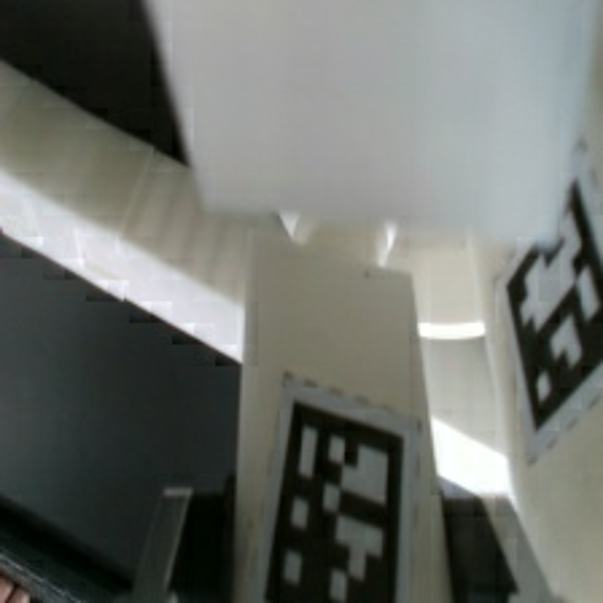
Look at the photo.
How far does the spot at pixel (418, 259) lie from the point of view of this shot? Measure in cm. 14.7
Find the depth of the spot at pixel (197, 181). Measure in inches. 6.7
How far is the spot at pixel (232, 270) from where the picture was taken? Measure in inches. 6.2
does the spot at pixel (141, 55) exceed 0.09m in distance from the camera yes
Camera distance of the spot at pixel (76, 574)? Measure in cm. 44.0
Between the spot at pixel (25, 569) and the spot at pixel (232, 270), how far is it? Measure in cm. 41.1
